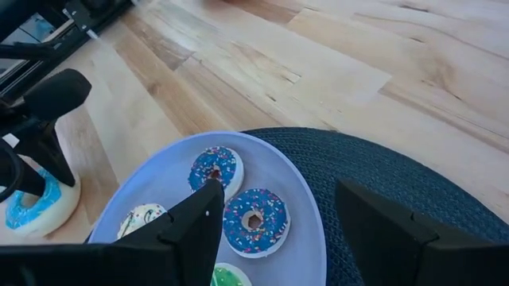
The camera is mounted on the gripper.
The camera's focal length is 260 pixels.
How far must the arm move sideways so the gripper is aligned with the big teal-iced donut @ (34, 218), in cm?
Answer:
23.3 centimeters left.
Is the fingertip distance to the lavender plate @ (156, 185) shorter than 11 centimeters?
Answer:
No.
how far forward along the gripper's axis is the small donut @ (147, 211) relative to the finger tips
I need it in cm.
Answer:
8.5 centimeters.
